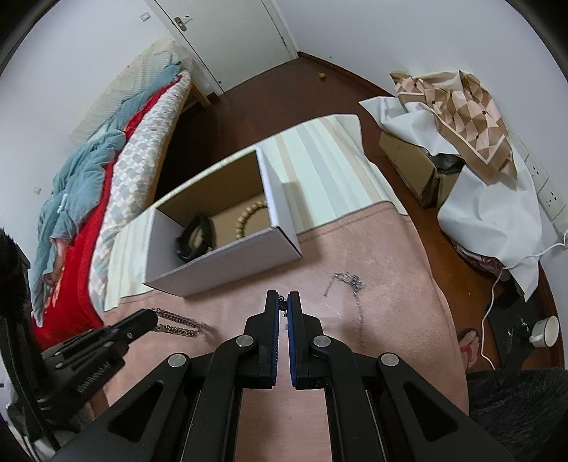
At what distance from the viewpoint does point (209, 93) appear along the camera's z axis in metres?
1.801

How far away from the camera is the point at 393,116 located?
595 mm

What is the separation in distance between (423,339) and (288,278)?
0.155 m

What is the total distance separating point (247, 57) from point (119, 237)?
2.121 m

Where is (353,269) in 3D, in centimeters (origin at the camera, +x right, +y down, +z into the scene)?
(7.2, 2.8, 21.2)

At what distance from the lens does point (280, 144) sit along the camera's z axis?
0.343m

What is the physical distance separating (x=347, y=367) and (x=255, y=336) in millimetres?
38

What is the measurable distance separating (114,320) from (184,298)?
0.223 m

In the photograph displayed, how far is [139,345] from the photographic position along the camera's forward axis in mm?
276

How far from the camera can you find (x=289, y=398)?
17.7 cm

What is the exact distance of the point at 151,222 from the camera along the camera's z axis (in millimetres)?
267

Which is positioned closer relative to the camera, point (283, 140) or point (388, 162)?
point (283, 140)

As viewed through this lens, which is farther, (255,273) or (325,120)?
(325,120)

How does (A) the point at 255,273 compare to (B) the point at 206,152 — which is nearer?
(A) the point at 255,273

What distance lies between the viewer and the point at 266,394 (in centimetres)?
18.7

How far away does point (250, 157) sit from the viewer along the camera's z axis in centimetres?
25.2

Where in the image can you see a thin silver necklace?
[352,282]

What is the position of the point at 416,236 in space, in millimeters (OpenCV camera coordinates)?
(151, -6, 212)
